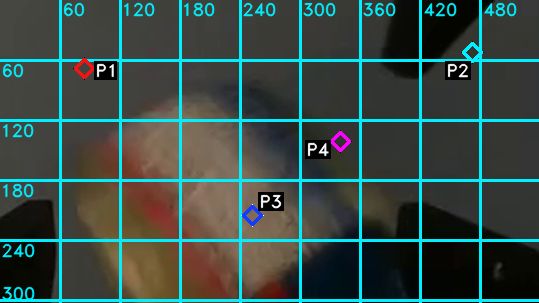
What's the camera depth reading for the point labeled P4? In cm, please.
20.4 centimeters
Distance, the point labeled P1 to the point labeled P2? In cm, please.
12.6 centimeters
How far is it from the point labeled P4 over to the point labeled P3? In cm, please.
9.8 centimeters
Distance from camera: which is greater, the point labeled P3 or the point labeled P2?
the point labeled P2
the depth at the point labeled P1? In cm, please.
20.7 centimeters
